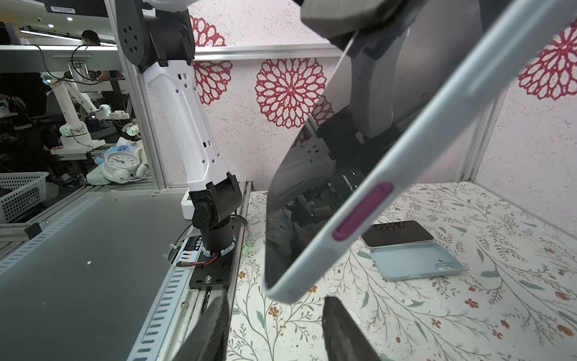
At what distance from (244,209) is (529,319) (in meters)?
0.556

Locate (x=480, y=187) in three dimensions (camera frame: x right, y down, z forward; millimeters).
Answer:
(580, 20, 719)

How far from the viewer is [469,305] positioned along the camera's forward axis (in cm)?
36.9

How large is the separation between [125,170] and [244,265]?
59.3 cm

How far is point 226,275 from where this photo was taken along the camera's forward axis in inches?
15.78

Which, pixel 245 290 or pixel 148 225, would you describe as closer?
pixel 245 290

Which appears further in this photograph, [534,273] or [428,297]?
[534,273]

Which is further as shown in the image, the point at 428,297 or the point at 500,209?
the point at 500,209

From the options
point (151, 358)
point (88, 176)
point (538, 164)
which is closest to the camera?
point (151, 358)

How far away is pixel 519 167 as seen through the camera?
0.655 m

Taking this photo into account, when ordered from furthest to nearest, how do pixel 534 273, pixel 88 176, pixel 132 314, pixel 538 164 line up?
pixel 88 176 → pixel 538 164 → pixel 534 273 → pixel 132 314

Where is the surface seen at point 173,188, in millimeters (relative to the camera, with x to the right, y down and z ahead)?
(-384, 24, 727)

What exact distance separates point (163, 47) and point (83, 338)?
1.347 ft

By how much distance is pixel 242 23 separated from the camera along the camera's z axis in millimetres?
586

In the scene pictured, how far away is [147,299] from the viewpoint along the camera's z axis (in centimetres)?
37.1

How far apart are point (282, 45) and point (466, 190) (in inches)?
26.10

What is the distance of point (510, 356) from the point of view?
0.306 m

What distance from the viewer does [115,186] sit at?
747 mm

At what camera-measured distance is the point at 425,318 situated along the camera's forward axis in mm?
349

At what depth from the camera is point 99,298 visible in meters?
0.369

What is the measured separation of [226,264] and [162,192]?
0.415m

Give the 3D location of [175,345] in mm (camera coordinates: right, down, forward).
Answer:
(-159, 215, 307)

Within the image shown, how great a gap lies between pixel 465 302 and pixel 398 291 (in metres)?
0.096
